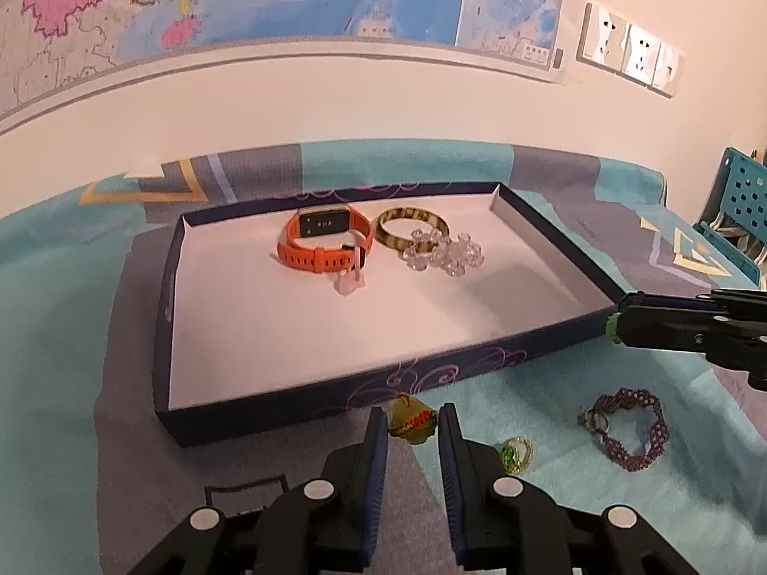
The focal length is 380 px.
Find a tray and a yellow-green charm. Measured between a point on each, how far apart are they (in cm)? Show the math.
Tray: at (346, 401), depth ≈ 17.7 cm
Yellow-green charm: at (411, 420), depth ≈ 12.4 cm
Difference in the image plane ≈ 3.2 cm
Depth difference = 17.7 − 12.4 = 5.3 cm
Total distance = √(difference in the image plane² + depth difference²) = √(3.2² + 5.3²) = 6.2 cm
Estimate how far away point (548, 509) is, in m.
0.069
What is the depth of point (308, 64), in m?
0.288
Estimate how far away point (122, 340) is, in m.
0.189
